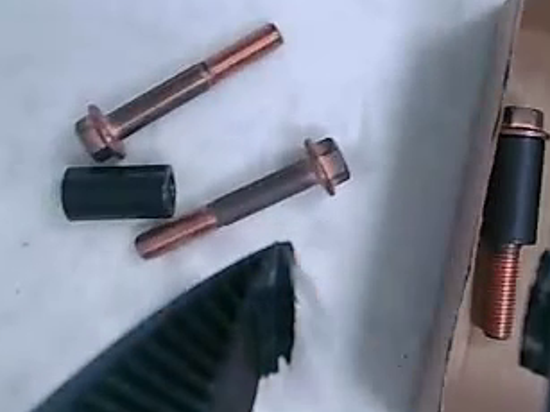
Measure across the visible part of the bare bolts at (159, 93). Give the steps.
Real span ≈ 5.8 cm
Edge pixels: (84, 147), (236, 40)
Apparent span = sqrt((236 - 84)^2 + (147 - 40)^2) = 186 px
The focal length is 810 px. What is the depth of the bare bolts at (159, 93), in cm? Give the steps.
Depth = focal length * real span / apparent span = 810 * 5.8 / 186 = 25.3 cm
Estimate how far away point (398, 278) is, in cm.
26.4
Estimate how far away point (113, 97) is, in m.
0.268
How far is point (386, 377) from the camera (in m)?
0.262
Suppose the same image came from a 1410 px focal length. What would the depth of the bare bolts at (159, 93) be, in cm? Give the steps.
Depth = focal length * real span / apparent span = 1410 * 5.8 / 186 = 44.0 cm
